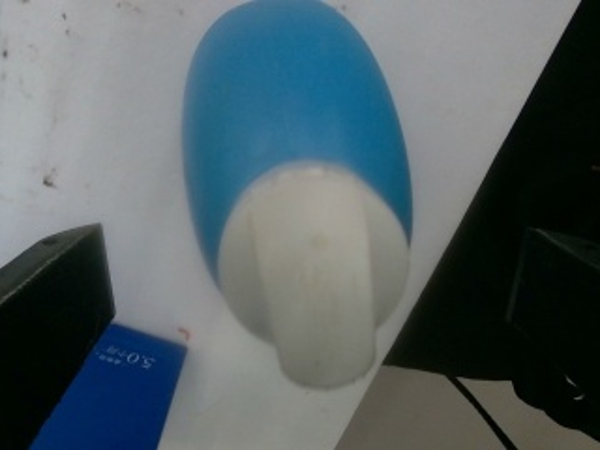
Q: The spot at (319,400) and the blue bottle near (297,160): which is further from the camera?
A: spot at (319,400)
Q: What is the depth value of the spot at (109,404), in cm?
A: 22
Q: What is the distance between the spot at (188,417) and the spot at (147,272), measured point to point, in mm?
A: 127
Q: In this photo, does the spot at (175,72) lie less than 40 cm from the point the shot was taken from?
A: Yes
